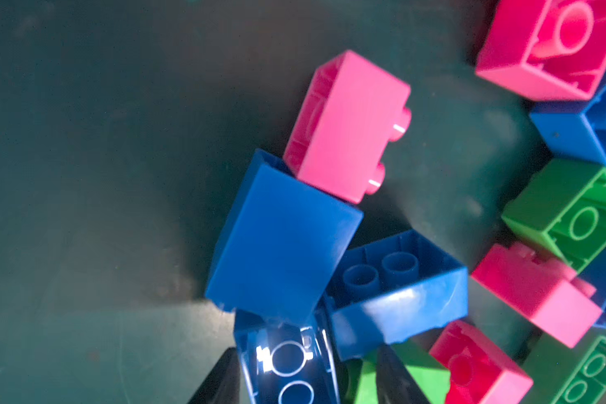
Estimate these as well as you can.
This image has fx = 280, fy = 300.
Prompt: How far is the blue brick near (291, 376) from where the fingertips are in millimeters? Digits only.
Response: 10

